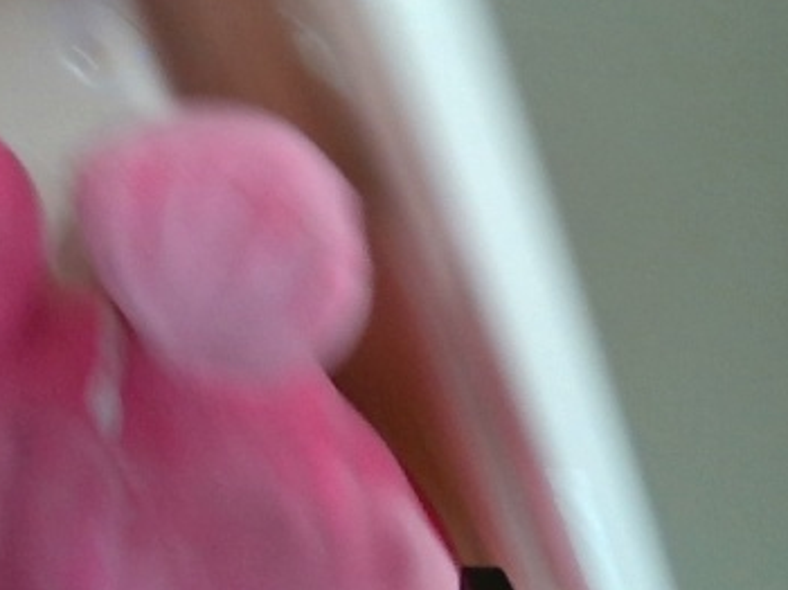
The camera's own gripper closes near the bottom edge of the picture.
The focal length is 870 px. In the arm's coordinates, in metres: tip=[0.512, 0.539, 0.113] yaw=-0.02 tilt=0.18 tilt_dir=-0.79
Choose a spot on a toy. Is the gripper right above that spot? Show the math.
Toy: pixel (106, 516)
Where the gripper would land: (211, 588)
Error right in the picture ≈ -0.018 m
Error up in the picture ≈ 0.016 m
Picture right, in the arm's axes = (cos(yaw), sin(yaw)) = (cos(-0.02), sin(-0.02)) = (1.000, -0.020)
Picture up, in the arm's axes = (-sin(yaw), cos(yaw)) = (0.020, 1.000)
Move = error right × picture right + error up × picture up = -0.018 × (1.000, -0.020) + 0.016 × (0.020, 1.000) = (-0.018, 0.016) m
Goal = tip + move = (0.512, 0.539) + (-0.018, 0.016) = (0.494, 0.555) m
Distance to move = √((-0.018)² + 0.016²) = 0.024 m
Lined up (within 0.02 m)? 0.024 ≥ 0.02, so no
